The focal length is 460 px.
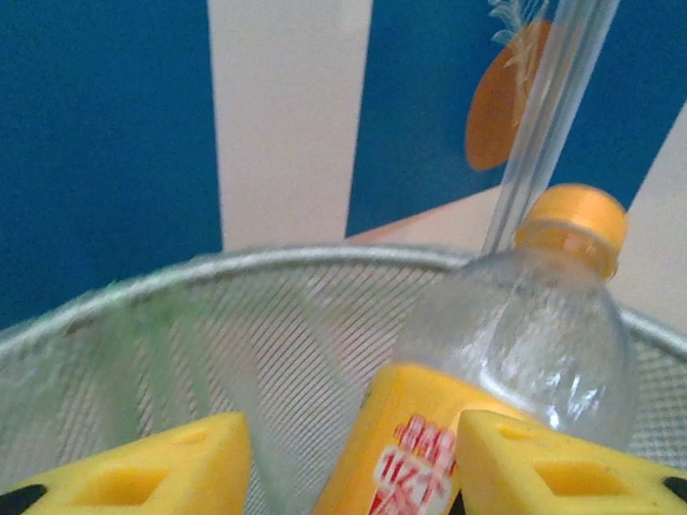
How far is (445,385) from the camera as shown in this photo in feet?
0.33

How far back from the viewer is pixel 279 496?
7.85 inches

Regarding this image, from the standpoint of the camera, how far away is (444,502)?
0.09 m

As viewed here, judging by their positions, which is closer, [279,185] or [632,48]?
[279,185]

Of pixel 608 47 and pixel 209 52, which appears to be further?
pixel 608 47

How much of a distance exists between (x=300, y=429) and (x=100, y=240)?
196 mm

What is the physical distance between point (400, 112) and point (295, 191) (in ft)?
0.39

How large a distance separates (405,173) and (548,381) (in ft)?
1.19

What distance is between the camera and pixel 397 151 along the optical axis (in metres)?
0.43

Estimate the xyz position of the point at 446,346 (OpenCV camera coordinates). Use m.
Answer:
(0.025, 0.022, 0.114)

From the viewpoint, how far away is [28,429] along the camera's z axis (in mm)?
120

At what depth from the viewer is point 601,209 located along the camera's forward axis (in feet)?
0.45

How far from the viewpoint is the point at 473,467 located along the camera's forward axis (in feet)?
0.27

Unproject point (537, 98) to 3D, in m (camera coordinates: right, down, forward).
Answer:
(0.220, -0.181, 0.523)

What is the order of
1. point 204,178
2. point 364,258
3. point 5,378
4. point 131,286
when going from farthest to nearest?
point 204,178, point 364,258, point 131,286, point 5,378

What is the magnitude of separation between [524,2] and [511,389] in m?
0.44

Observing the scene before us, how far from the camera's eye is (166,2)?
0.827 feet
